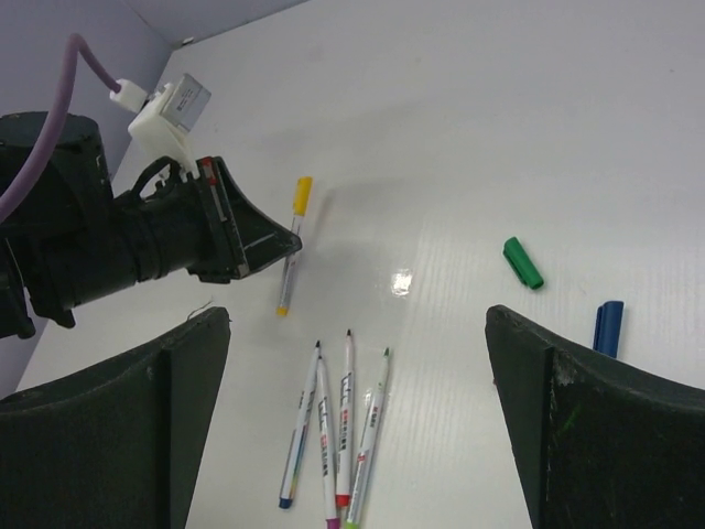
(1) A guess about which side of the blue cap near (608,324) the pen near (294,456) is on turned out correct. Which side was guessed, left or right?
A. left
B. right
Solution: A. left
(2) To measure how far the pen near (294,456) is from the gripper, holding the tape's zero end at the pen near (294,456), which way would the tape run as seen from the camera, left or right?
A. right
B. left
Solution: A. right
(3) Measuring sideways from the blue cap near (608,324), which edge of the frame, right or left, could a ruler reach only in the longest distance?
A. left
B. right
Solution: A. left
